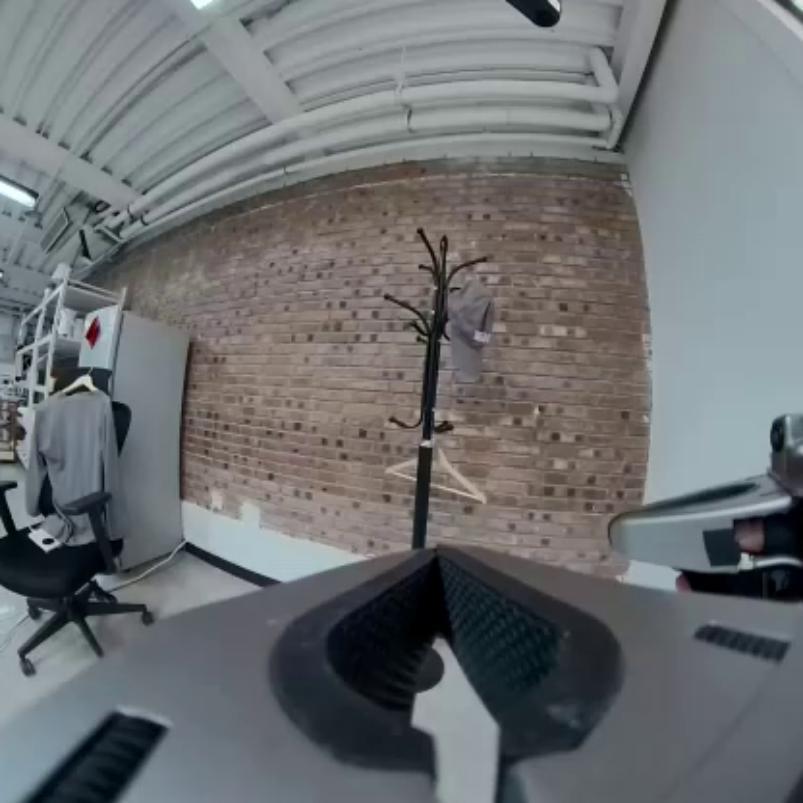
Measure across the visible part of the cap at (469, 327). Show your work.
Physical size ≈ 30.4 cm
Endpoints: (466, 381), (472, 281)
Apparent size = √((472 − 466)² + (381 − 281)²) = 100 px
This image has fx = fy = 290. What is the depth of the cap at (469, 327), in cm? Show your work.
Distance from the camera = focal length × physical size ÷ apparent size = 290 × 30.4 ÷ 100 = 88.2 cm
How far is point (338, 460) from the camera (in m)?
1.427
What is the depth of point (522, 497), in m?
1.271
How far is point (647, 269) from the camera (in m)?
1.225
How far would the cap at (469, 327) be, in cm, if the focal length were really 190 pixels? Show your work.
Distance from the camera = focal length × physical size ÷ apparent size = 190 × 30.4 ÷ 100 = 57.8 cm
